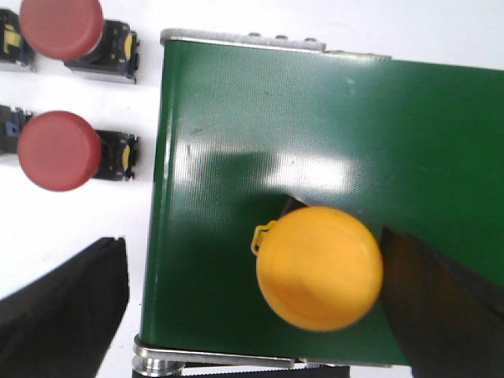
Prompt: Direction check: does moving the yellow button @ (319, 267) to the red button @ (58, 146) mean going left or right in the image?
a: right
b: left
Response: b

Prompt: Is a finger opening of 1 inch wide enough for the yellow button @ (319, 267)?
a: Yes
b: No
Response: b

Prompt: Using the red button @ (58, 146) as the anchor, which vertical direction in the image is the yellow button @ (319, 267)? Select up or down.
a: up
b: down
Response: b

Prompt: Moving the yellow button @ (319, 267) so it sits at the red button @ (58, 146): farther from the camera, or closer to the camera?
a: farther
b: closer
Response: a

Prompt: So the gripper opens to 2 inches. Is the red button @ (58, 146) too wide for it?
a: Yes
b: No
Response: b

